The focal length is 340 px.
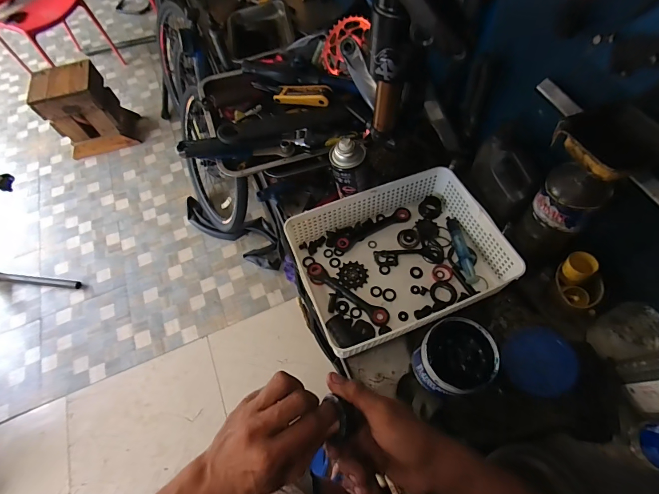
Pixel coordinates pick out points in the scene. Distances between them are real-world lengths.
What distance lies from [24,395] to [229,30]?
5.422ft

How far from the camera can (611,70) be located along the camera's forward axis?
1.296 ft

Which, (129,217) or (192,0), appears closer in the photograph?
(192,0)

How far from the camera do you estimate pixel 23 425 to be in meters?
1.39

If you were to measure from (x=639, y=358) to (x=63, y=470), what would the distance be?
1.79 m

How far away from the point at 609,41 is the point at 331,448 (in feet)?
1.72

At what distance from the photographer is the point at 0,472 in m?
1.33

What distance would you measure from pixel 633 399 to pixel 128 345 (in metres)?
1.68

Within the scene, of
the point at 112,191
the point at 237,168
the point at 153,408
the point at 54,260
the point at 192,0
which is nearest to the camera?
the point at 237,168

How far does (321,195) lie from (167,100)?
199.8cm

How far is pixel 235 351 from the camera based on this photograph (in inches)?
54.77

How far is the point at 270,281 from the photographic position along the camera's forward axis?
1.61 metres

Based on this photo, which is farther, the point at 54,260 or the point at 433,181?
the point at 54,260

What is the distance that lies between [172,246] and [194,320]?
441mm

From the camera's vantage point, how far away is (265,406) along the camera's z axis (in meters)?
0.30

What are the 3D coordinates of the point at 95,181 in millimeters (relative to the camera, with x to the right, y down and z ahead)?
(-1326, -369, 1956)

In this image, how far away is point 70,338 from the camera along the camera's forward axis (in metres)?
1.54

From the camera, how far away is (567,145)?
0.39 metres

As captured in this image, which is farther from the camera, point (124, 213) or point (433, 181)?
point (124, 213)

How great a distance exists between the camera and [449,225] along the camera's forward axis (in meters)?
0.65

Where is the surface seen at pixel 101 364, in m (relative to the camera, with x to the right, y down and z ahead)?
(-0.970, 0.501, 1.468)

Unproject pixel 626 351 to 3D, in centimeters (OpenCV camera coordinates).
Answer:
(42.3, 14.8, 49.0)

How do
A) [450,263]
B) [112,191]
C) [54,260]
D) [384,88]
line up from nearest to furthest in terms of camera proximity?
[384,88] → [450,263] → [54,260] → [112,191]
